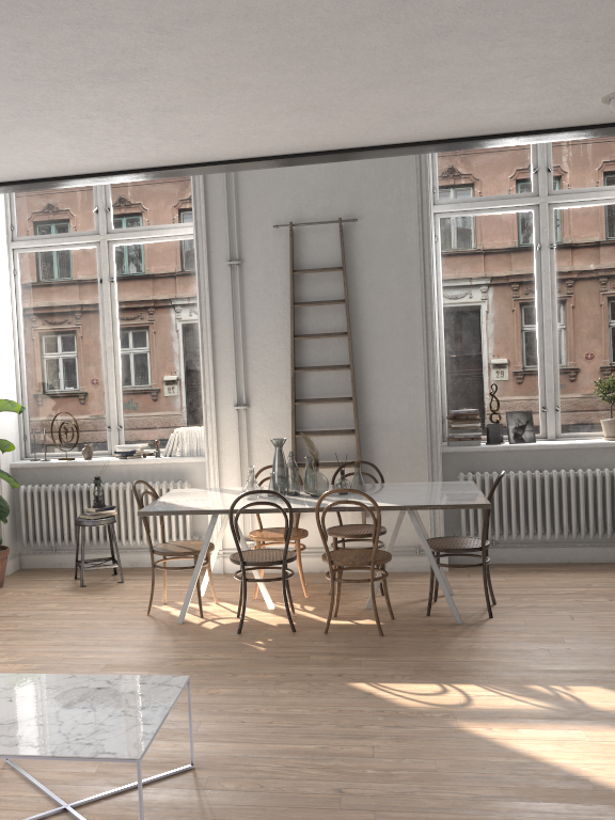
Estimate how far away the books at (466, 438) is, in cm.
764.8
